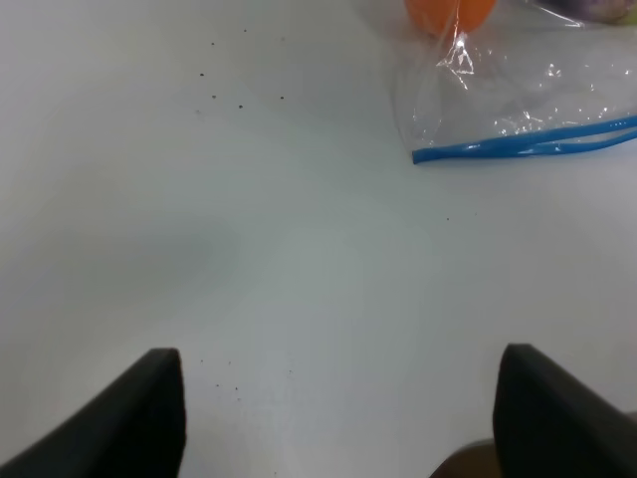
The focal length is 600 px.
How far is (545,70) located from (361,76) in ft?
0.498

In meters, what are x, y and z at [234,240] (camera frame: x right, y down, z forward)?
(-0.061, -0.002, 0.409)

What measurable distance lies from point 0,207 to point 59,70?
13.4cm

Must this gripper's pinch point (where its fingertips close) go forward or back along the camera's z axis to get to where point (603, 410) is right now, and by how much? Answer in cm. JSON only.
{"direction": "back", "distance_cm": 3.0}

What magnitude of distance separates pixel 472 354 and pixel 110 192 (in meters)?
0.267

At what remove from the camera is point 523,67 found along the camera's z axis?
50.2cm

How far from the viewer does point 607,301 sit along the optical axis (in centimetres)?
39.2

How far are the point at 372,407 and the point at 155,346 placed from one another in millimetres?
136

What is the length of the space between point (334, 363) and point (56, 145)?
26.2cm

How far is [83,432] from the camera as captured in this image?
0.291ft

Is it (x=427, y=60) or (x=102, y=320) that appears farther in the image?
(x=427, y=60)

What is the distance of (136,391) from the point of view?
0.100 metres

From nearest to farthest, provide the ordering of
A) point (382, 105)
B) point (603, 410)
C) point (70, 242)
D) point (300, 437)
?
point (603, 410) → point (300, 437) → point (70, 242) → point (382, 105)

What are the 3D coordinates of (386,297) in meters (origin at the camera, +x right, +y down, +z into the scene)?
(0.041, 0.035, 0.389)

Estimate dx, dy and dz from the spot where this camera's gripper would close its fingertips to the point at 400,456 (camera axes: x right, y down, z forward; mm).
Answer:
(39, 88, 214)

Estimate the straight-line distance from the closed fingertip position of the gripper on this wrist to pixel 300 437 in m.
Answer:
0.232

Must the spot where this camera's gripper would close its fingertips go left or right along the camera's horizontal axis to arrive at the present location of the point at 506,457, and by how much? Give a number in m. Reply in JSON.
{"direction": "right", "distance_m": 0.032}

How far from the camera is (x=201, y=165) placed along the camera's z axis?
441 mm

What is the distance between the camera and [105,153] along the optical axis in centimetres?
44.5

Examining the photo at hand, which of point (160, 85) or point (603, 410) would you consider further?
point (160, 85)

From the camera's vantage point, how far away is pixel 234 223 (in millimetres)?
416

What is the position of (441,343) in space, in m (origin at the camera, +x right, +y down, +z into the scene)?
(0.073, 0.062, 0.373)

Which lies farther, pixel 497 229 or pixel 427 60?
pixel 427 60

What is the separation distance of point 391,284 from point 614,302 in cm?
14.3

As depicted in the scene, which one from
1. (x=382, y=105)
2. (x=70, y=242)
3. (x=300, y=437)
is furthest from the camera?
(x=382, y=105)

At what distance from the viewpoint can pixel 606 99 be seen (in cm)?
48.6

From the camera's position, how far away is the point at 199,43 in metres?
0.509
